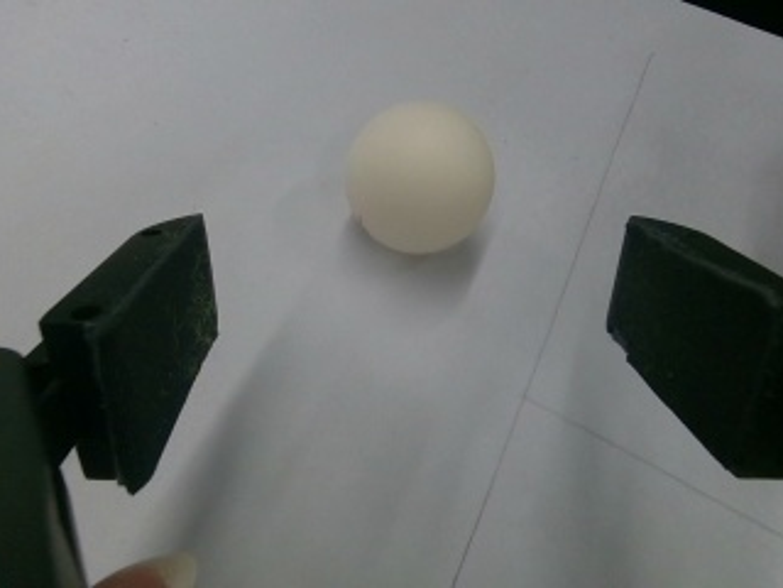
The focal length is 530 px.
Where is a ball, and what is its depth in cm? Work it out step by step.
Position in the image: (422, 177)
Opposite edges: (420, 101), (420, 253)
Span in the image = 253 − 101 = 152 px
Actual span ≈ 3.8 cm
Depth = focal length × actual span ÷ span in the image = 530 × 3.8 ÷ 152 = 13.2 cm
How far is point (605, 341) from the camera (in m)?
0.15
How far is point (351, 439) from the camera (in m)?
0.12
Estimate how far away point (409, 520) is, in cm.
11.6
